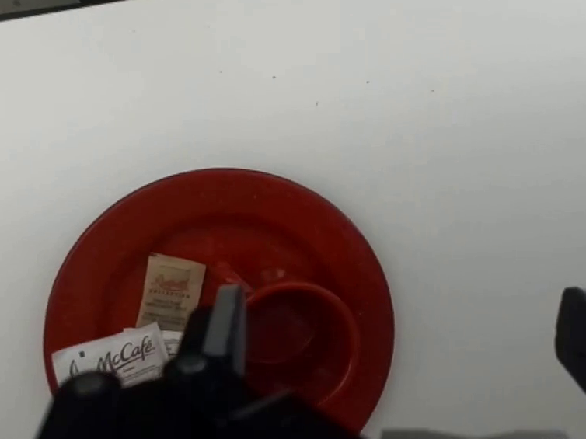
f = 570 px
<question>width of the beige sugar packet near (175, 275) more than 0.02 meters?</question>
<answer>Yes</answer>
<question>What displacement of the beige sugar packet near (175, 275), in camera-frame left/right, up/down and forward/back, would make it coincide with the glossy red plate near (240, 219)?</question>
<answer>0.049 meters to the right / 0.042 meters up / 0.004 meters back</answer>
